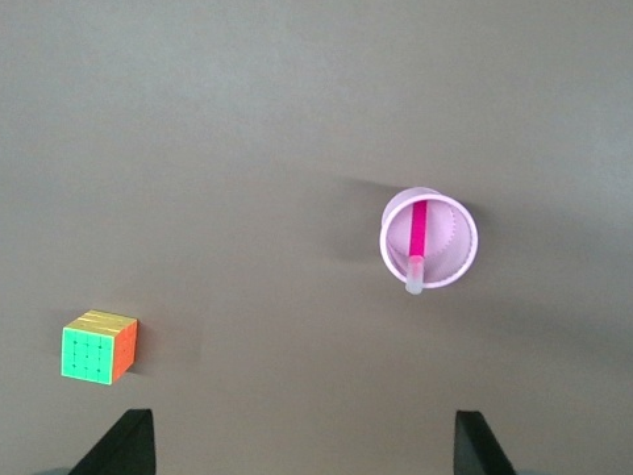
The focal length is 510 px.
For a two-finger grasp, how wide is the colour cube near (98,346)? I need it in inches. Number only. 3.2
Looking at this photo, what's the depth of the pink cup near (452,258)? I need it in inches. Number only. 20.5
